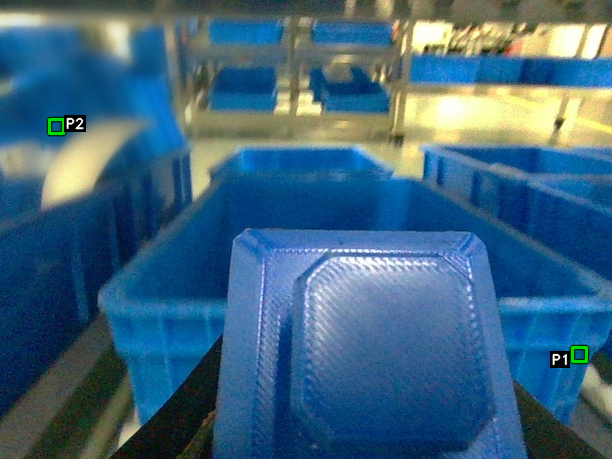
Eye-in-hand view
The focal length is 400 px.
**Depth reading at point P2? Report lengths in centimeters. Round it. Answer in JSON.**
{"value_cm": 61}

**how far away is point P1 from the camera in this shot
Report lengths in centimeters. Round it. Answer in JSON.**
{"value_cm": 25}

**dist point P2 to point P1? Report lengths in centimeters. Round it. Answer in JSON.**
{"value_cm": 71}

